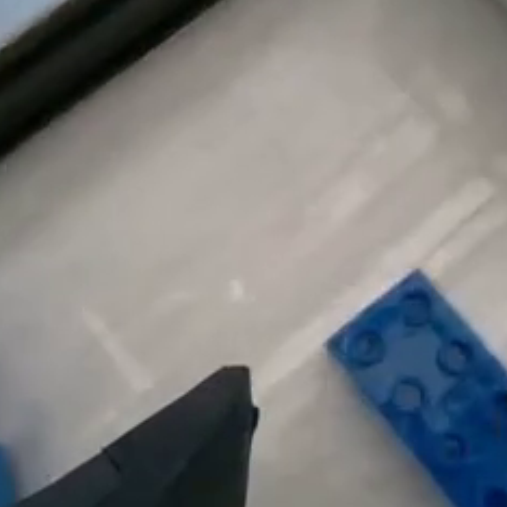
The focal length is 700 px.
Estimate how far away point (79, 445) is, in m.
0.195
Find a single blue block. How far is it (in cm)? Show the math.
Pixel: (440, 404)
Endpoints: (406, 445), (502, 367)
Size in the image = sqrt((502 - 406)**2 + (445 - 367)**2) = 124 px
Actual size ~ 3.1 cm
Depth = focal length * actual size / size in the image = 700 * 3.1 / 124 = 17.5 cm
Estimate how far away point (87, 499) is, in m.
0.066
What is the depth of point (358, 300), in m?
0.201
